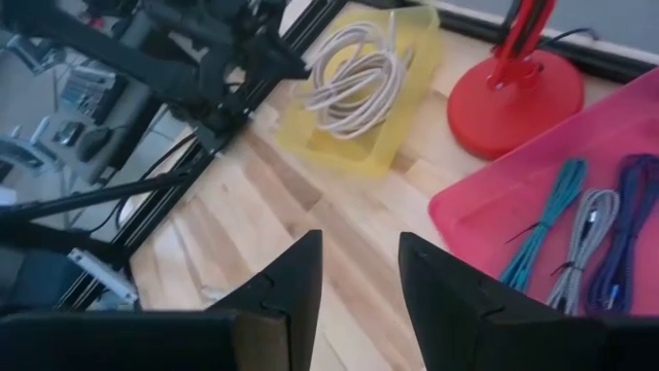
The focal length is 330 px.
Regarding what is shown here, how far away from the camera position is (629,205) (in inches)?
12.35

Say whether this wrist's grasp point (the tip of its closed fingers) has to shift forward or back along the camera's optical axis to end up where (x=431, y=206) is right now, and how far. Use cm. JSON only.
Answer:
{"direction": "forward", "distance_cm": 24.5}

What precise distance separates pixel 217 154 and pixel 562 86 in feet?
1.980

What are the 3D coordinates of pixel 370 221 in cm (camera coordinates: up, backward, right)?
(-4.6, -46.2, 5.3)

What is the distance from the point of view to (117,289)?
0.659 meters

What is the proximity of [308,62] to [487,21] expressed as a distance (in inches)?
13.45

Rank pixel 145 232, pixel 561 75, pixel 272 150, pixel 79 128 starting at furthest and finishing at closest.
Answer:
1. pixel 79 128
2. pixel 145 232
3. pixel 272 150
4. pixel 561 75

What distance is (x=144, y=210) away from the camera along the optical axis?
2.451ft

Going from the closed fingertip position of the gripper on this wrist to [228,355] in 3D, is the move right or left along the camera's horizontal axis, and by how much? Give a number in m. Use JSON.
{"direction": "left", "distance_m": 0.022}

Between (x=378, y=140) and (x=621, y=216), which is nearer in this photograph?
(x=621, y=216)

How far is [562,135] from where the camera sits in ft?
1.088

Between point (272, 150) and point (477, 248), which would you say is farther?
point (272, 150)

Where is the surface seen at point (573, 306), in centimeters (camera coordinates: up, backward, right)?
(-10.9, -30.5, 22.2)

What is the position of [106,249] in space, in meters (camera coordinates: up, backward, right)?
(-0.130, -0.694, -0.470)

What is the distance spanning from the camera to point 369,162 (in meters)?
0.449

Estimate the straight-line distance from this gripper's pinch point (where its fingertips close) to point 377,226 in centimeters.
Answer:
34.9

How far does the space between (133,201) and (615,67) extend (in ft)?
3.012

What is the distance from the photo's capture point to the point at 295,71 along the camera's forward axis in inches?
16.54

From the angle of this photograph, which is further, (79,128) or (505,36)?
(79,128)

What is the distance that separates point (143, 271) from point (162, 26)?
503 mm

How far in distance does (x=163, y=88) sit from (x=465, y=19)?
19.89 inches

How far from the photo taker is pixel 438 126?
46.6cm

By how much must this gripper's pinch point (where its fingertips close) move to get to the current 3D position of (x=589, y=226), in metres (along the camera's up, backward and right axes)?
(-0.019, -0.212, 0.239)

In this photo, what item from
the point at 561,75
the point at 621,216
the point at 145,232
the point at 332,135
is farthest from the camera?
the point at 145,232

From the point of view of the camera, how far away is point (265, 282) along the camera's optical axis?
7.0 centimetres

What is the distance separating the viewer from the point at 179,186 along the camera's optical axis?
0.712 metres

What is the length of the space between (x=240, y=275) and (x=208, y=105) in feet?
1.107
